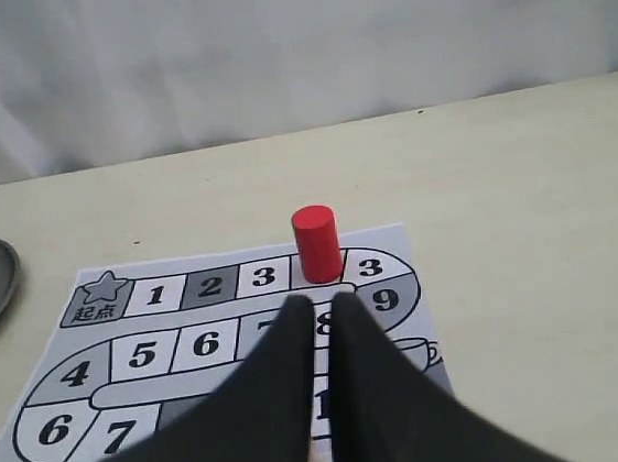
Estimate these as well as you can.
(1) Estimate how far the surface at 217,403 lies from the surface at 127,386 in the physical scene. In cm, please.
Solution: 34.6 cm
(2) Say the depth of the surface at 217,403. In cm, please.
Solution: 7.3 cm
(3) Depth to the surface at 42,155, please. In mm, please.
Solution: 695 mm
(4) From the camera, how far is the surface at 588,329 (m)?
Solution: 0.361 m
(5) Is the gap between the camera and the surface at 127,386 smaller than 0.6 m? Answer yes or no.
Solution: yes
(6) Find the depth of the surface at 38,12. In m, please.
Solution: 0.589 m
